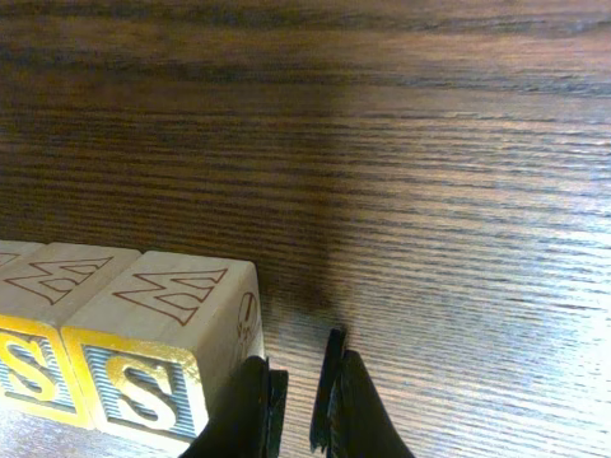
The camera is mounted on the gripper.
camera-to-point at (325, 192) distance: 8.4 cm
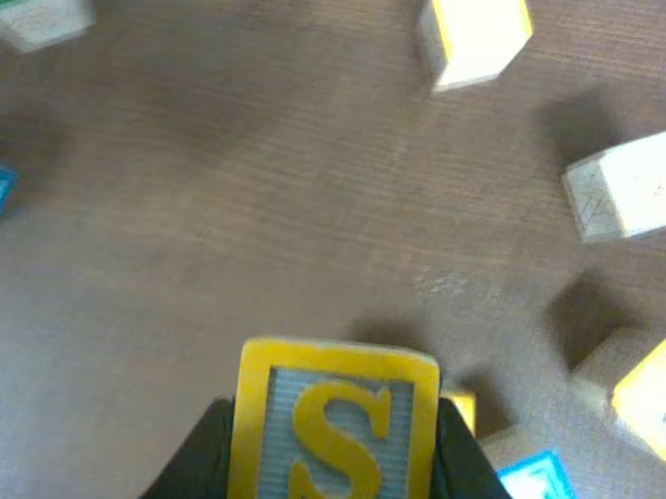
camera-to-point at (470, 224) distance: 20.9 cm
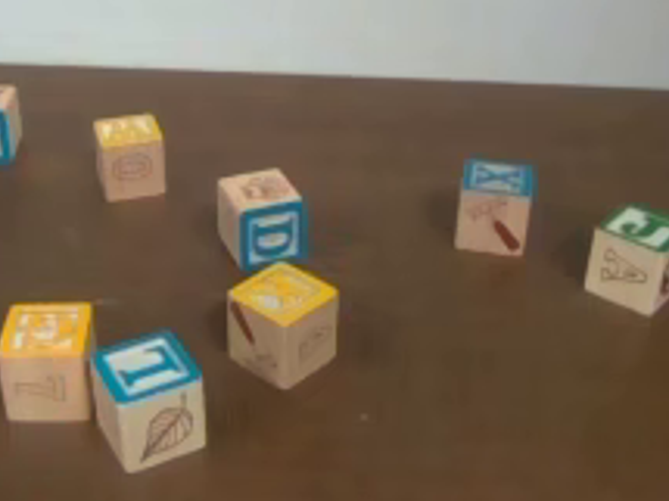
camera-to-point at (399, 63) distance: 61.8 cm
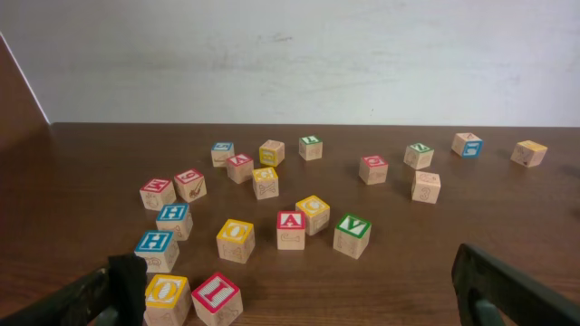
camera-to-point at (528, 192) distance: 41.2 cm
